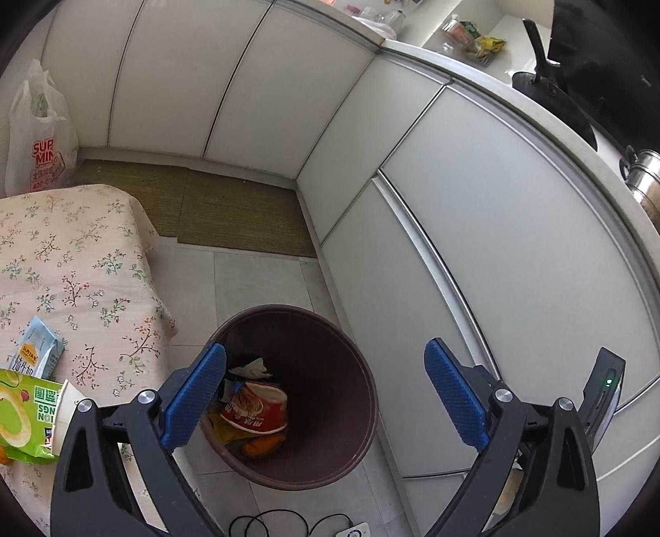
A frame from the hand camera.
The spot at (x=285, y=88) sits 69.3 centimeters from the camera.
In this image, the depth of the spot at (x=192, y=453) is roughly 37.4 centimeters.
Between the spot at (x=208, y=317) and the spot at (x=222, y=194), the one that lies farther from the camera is the spot at (x=222, y=194).
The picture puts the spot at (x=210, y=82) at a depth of 58.7 centimeters.
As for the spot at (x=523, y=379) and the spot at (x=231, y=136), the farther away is the spot at (x=231, y=136).
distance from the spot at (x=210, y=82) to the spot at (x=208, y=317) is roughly 73.1 centimeters
